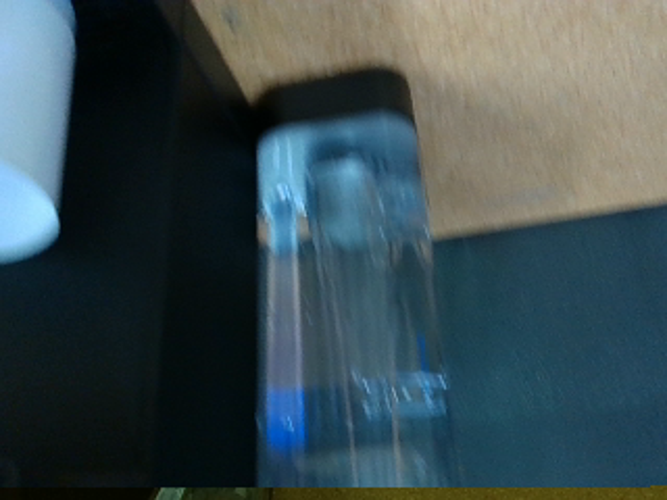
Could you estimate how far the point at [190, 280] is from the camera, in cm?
21.3
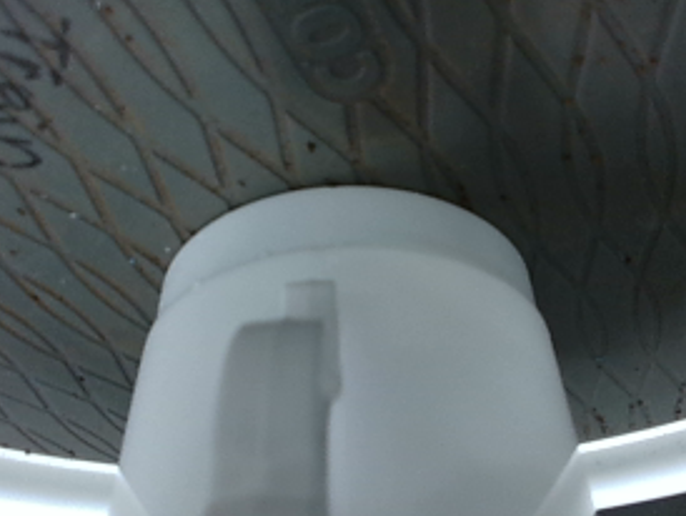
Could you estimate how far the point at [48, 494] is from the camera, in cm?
17.9
